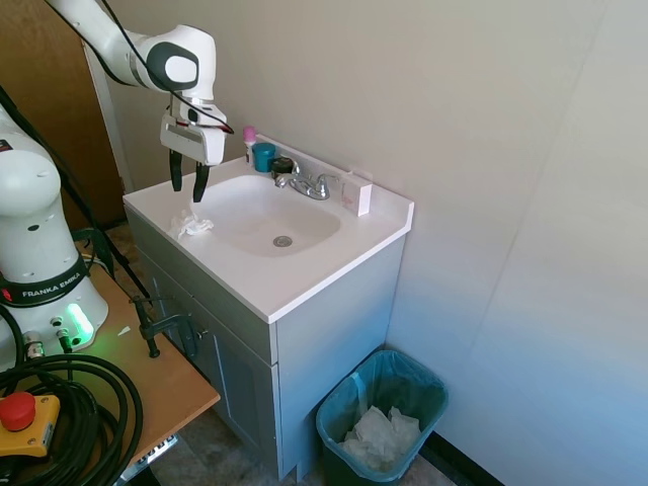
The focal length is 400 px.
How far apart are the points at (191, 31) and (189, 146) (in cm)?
22.0
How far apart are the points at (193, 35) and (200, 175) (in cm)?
27.2
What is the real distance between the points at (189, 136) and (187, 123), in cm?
2.8
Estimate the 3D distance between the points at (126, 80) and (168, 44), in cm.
12.3
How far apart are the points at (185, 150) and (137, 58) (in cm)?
20.2
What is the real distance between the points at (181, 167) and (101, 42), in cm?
29.0
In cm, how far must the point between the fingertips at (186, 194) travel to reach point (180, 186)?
4.1
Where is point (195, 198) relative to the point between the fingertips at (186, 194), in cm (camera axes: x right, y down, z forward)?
3.2, 1.3, -3.4
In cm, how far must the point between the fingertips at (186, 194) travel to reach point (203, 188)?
6.0
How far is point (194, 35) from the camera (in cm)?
76.5
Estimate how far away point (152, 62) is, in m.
0.699
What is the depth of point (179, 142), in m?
0.872
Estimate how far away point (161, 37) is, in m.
0.718
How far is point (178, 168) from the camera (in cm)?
92.4
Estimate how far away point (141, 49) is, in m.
0.706
